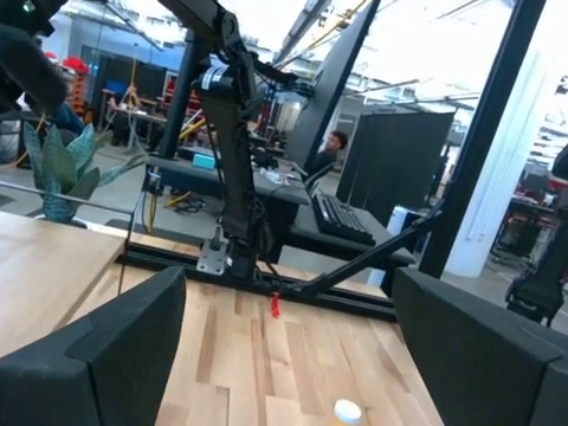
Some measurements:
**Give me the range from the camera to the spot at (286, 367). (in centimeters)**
52.8 cm.

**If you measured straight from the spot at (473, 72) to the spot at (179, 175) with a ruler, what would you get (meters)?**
4.448 m.

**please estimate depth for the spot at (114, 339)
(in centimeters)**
6.4 cm.

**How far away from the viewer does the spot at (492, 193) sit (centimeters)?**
391.8 cm.

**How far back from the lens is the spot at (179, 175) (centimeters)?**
101.6 cm.

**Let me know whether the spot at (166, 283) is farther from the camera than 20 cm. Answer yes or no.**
No.

